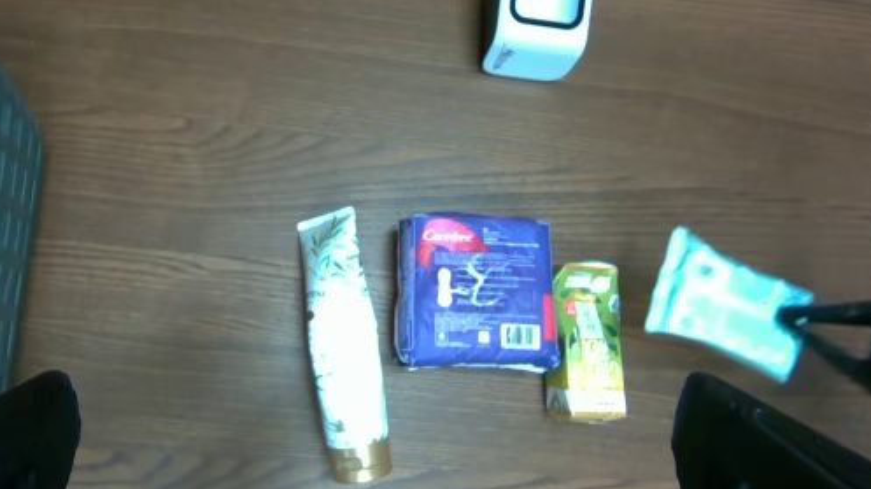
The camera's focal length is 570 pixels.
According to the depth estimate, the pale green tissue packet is 44.8 centimetres from the camera.
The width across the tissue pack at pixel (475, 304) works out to 12.6 centimetres.
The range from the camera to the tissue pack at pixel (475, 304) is 45.7 centimetres.
